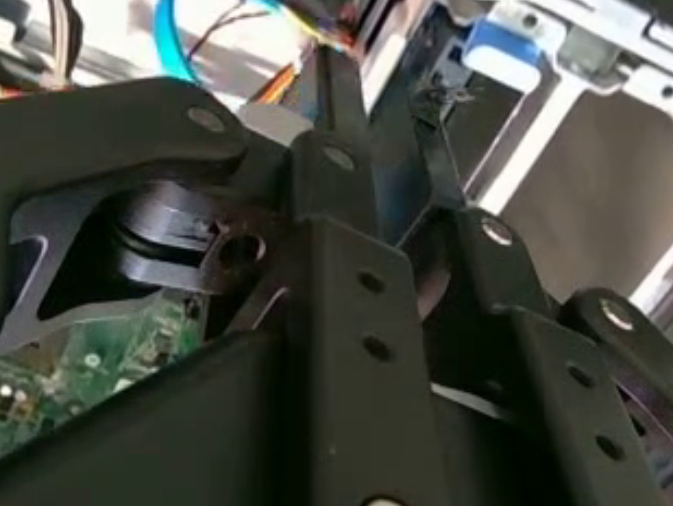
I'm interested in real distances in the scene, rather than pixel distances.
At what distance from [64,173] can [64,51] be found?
0.21 meters

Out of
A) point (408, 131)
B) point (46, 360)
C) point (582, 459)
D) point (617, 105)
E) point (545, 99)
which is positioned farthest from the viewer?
point (46, 360)

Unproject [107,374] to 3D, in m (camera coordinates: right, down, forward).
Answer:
(-0.111, 0.058, 0.419)

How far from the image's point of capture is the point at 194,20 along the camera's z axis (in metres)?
0.34

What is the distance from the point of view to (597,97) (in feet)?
1.03

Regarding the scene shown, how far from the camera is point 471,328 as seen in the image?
0.11 metres

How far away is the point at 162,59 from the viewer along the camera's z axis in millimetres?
193

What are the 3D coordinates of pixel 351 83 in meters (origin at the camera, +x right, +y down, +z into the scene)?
(0.003, -0.029, 0.146)

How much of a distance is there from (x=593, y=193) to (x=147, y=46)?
0.18 meters

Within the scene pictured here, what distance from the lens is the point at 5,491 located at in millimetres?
61

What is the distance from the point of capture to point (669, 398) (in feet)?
0.36

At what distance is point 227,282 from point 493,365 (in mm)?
35

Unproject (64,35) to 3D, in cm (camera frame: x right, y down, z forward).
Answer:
(-9.2, -7.3, 28.2)

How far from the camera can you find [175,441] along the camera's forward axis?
0.07 m

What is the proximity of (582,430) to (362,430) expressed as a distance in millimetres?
27

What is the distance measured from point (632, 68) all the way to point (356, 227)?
0.11 metres

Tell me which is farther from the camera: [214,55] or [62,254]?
[214,55]

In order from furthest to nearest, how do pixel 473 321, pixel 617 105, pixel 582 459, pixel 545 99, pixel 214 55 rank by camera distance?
pixel 214 55, pixel 617 105, pixel 545 99, pixel 473 321, pixel 582 459

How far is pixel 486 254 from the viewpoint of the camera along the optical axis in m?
0.12

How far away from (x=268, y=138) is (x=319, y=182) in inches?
0.60

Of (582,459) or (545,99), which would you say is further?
(545,99)

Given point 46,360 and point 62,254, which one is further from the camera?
point 46,360

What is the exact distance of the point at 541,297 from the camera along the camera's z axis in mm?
118
